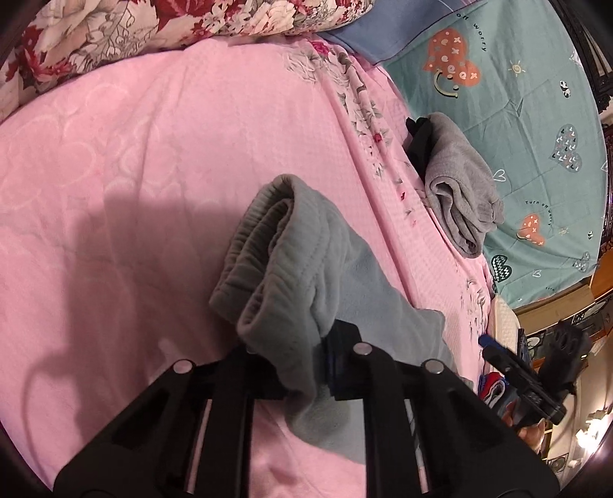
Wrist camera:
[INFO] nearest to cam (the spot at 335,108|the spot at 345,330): the spot at 345,330
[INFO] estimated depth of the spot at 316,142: 8.1 inches
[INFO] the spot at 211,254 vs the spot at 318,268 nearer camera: the spot at 318,268
